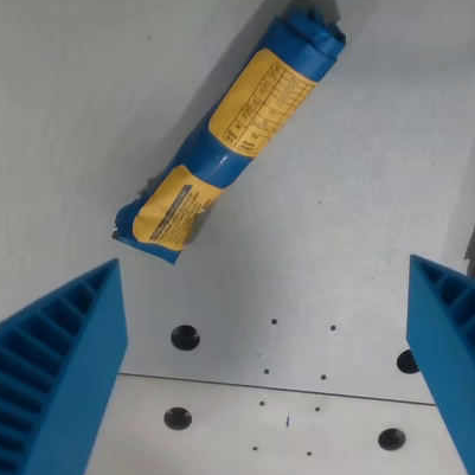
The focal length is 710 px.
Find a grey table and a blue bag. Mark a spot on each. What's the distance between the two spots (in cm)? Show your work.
Grey table: at (31, 119), depth ≈ 37.8 cm
Blue bag: at (232, 133), depth ≈ 34.9 cm
Offset in the image plane ≈ 10.8 cm
Depth offset = 37.8 − 34.9 = 2.9 cm
Straight-line distance = √(offset in the image plane² + depth offset²) = √(10.8² + 2.9²) = 11.2 cm
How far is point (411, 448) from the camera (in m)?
0.481
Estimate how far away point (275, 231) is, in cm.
41.1
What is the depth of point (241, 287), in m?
0.427
